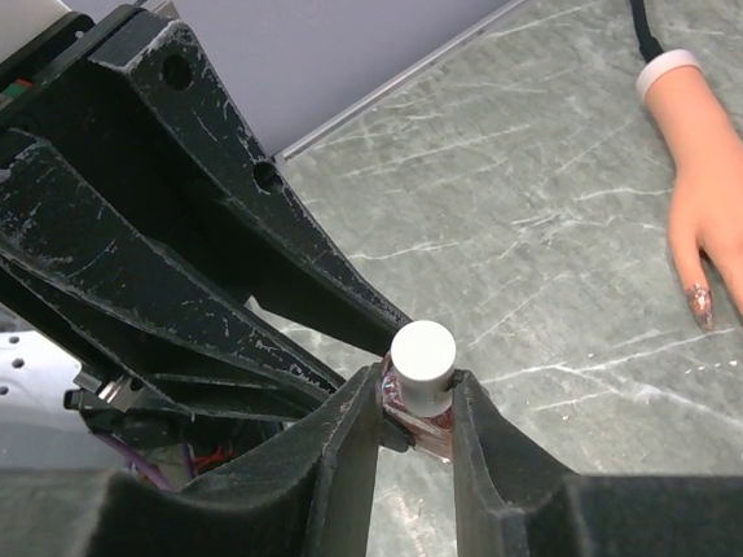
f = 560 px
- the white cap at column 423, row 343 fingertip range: 0.7 in
